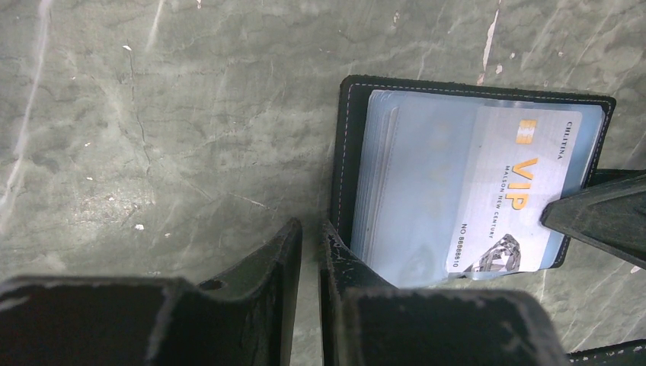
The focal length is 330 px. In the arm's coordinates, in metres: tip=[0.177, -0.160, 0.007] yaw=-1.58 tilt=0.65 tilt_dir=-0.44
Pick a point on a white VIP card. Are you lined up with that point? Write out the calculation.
White VIP card: at (523, 139)
Spot straight below the gripper: (306, 220)
Offset right in the image ≈ 0.101 m
Offset up in the image ≈ 0.037 m
Image right, in the arm's axes = (cos(yaw), sin(yaw)) = (cos(-1.58), sin(-1.58)) = (-0.009, -1.000)
Image up, in the arm's axes = (-sin(yaw), cos(yaw)) = (1.000, -0.009)
Move = offset right × image right + offset up × image up = 0.101 × (-0.009, -1.000) + 0.037 × (1.000, -0.009) = (0.036, -0.101) m
Goal = tip + move = (0.177, -0.160) + (0.036, -0.101) = (0.213, -0.261) m
Distance to move = √(0.036² + (-0.101)²) = 0.107 m
Lined up (within 0.02 m)? 0.107 ≥ 0.02, so no
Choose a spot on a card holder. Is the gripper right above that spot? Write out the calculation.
Card holder: at (357, 85)
Spot straight below the gripper: (306, 220)
Offset right in the image ≈ 0.020 m
Offset up in the image ≈ 0.060 m
Image right, in the arm's axes = (cos(yaw), sin(yaw)) = (cos(-1.58), sin(-1.58)) = (-0.009, -1.000)
Image up, in the arm's axes = (-sin(yaw), cos(yaw)) = (1.000, -0.009)
Move = offset right × image right + offset up × image up = 0.020 × (-0.009, -1.000) + 0.060 × (1.000, -0.009) = (0.060, -0.021) m
Goal = tip + move = (0.177, -0.160) + (0.060, -0.021) = (0.237, -0.181) m
Distance to move = √(0.060² + (-0.021)²) = 0.064 m
Lined up (within 0.02 m)? 0.064 ≥ 0.02, so no
